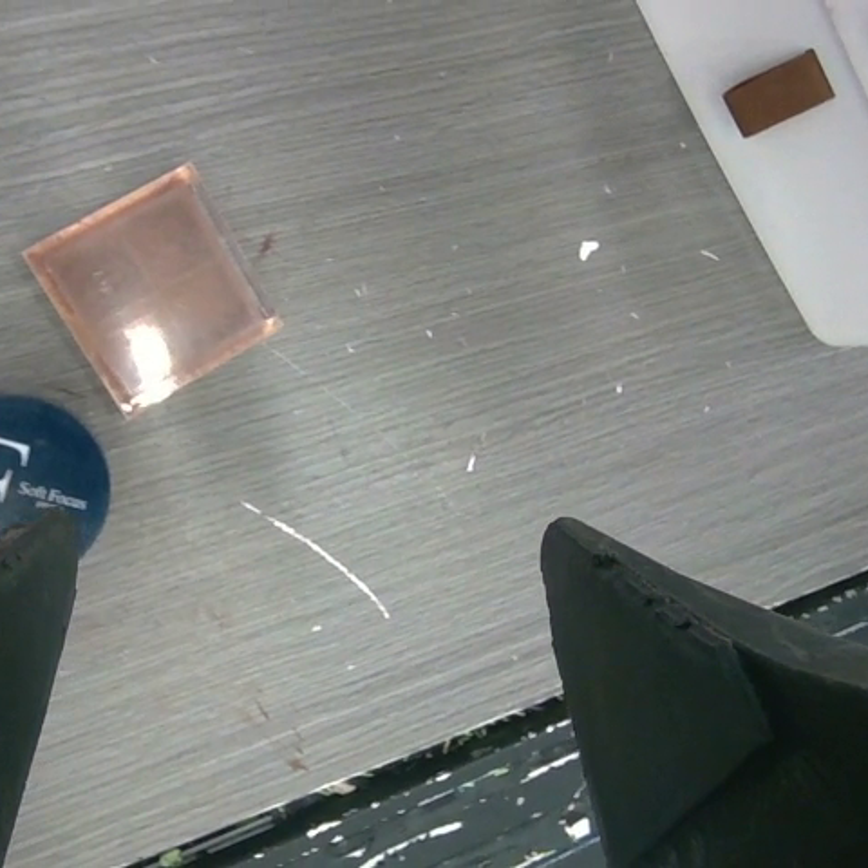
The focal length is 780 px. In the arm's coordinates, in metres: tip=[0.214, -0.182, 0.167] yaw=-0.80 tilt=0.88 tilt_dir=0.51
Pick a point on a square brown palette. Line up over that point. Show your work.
Square brown palette: pixel (141, 272)
Spot straight below the gripper: (192, 472)
Error right in the image ≈ -0.019 m
Error up in the image ≈ 0.073 m
Image right, in the arm's axes = (cos(yaw), sin(yaw)) = (cos(-0.80), sin(-0.80)) = (0.697, -0.717)
Image up, in the arm's axes = (-sin(yaw), cos(yaw)) = (0.717, 0.697)
Move = error right × image right + error up × image up = -0.019 × (0.697, -0.717) + 0.073 × (0.717, 0.697) = (0.039, 0.065) m
New position = tip + move = (0.214, -0.182) + (0.039, 0.065) = (0.253, -0.117) m
Length of the move = √(0.039² + 0.065²) = 0.076 m
Lined up to begin with (within 0.02 m)? 0.076 ≥ 0.02, so no
